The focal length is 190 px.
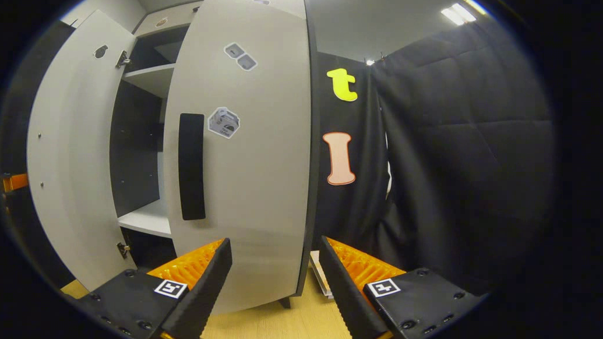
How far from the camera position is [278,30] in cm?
31.9

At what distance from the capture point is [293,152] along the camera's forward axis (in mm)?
368

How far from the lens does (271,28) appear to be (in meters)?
0.31

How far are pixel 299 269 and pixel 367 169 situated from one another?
32.20 inches

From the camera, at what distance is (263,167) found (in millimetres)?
340

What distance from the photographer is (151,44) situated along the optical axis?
0.31m

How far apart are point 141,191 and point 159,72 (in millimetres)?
460

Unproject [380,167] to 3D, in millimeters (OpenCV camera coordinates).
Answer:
(490, -10, 1084)

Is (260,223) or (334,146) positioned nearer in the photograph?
(260,223)

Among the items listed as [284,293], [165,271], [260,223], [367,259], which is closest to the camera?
[165,271]

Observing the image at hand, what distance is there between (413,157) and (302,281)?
2.795 feet

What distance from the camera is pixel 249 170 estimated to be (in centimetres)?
32.8

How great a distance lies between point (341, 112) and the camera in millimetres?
1046

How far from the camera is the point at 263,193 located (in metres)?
0.34

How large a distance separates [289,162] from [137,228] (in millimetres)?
439

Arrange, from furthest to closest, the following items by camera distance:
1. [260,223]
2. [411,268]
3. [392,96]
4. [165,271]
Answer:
[392,96] > [411,268] > [260,223] > [165,271]

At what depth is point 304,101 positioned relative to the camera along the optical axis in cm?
36.9

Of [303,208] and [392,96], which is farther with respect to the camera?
[392,96]

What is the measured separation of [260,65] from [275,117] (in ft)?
0.43

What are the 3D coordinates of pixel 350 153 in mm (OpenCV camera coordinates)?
(285, -102, 1049)

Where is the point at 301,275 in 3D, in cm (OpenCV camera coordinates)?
(1.1, 31.3, 41.5)

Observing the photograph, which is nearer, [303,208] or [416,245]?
[303,208]

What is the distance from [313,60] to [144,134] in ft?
2.10
